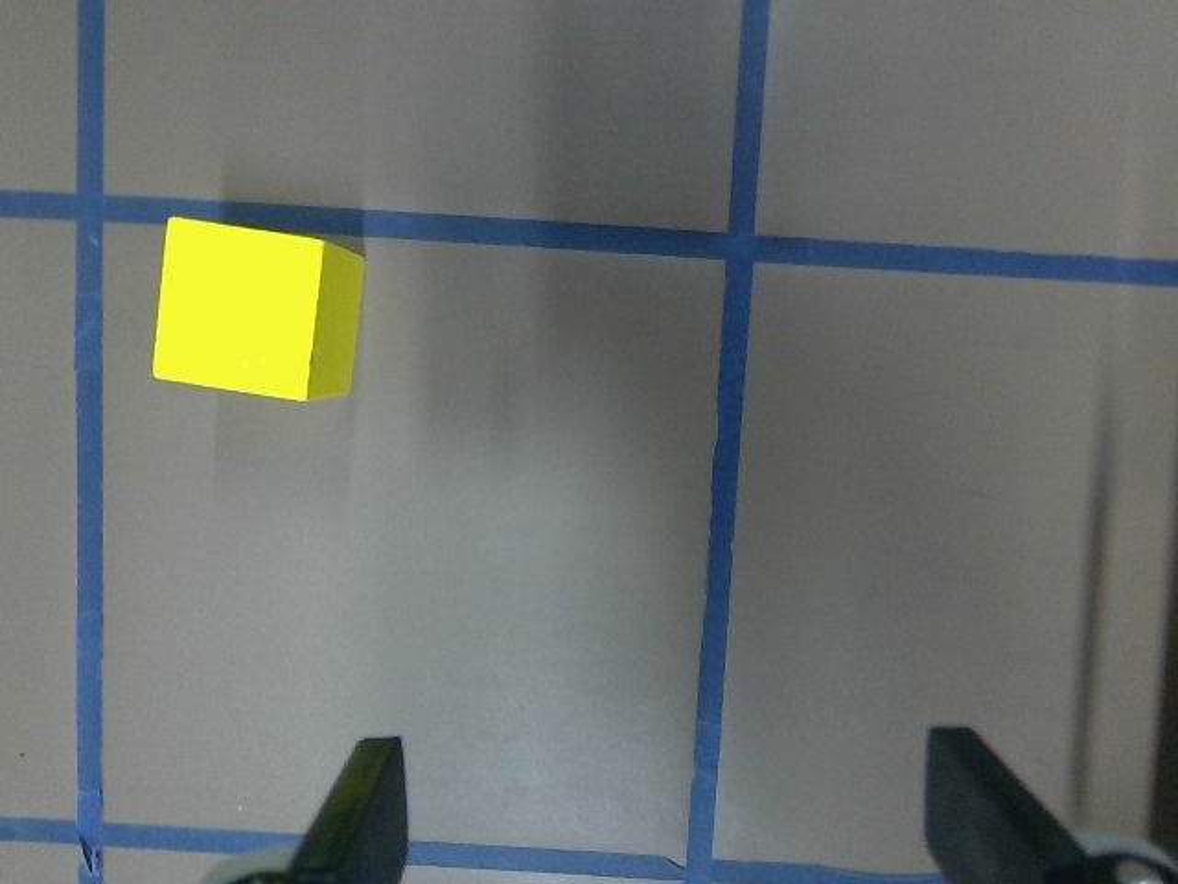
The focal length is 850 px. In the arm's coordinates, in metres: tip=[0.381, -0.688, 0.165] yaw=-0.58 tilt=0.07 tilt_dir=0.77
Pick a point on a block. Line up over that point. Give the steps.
Block: at (260, 304)
Spot straight below the gripper: (623, 576)
Offset right in the picture: about -0.114 m
Offset up in the picture: about 0.099 m
Picture right, in the arm's axes = (cos(yaw), sin(yaw)) = (cos(-0.58), sin(-0.58)) = (0.836, -0.548)
Picture up, in the arm's axes = (-sin(yaw), cos(yaw)) = (0.548, 0.836)
Move = offset right * picture right + offset up * picture up = -0.114 * (0.836, -0.548) + 0.099 * (0.548, 0.836) = (-0.041, 0.145) m
Goal = tip + move = (0.381, -0.688) + (-0.041, 0.145) = (0.340, -0.543) m
Length of the move = sqrt((-0.041)^2 + 0.145^2) = 0.151 m
Already lined up (within 0.02 m)? 0.151 >= 0.02, so no
